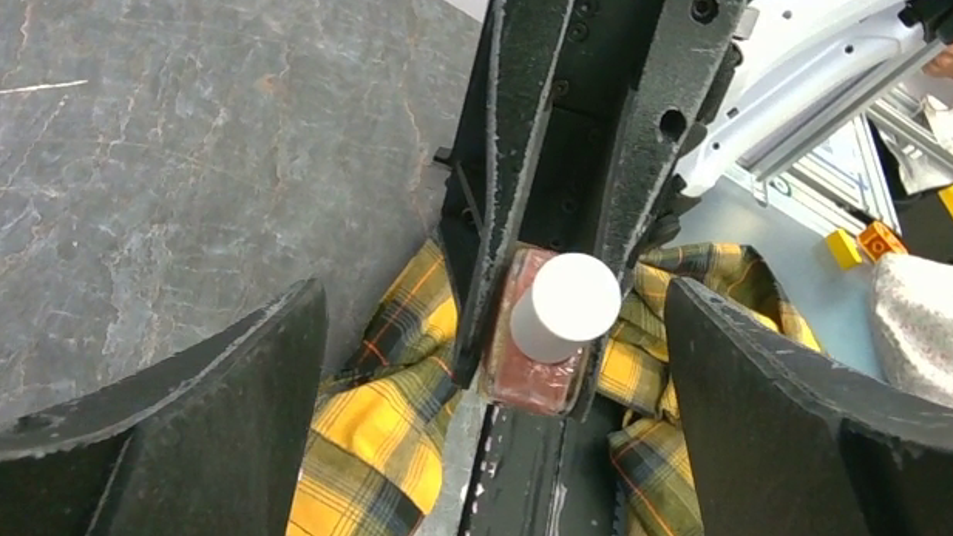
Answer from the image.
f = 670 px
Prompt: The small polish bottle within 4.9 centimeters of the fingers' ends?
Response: yes

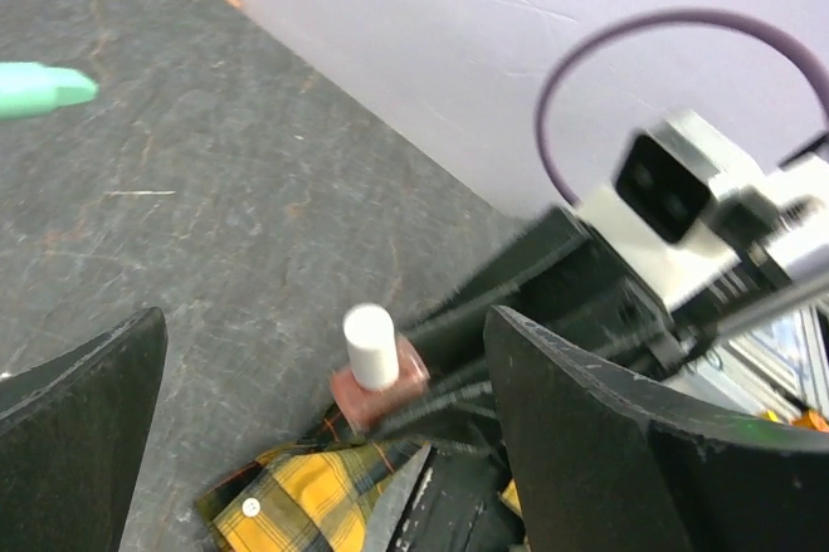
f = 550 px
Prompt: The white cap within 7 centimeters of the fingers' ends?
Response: yes

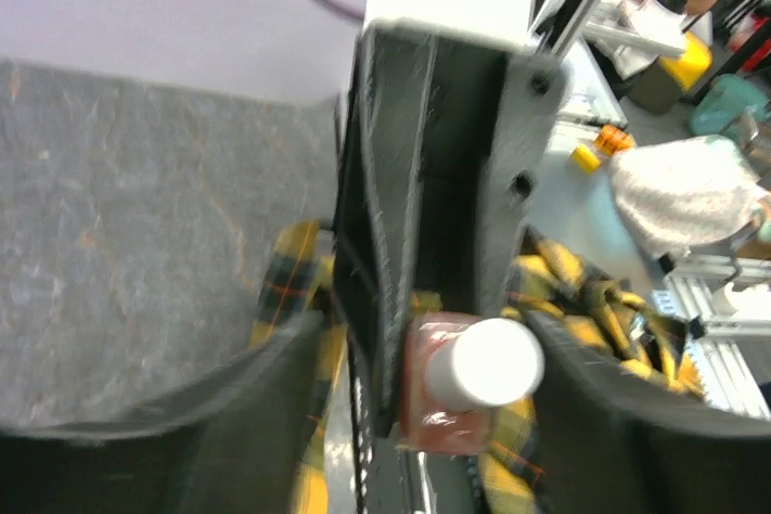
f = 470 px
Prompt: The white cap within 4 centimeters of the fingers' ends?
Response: no

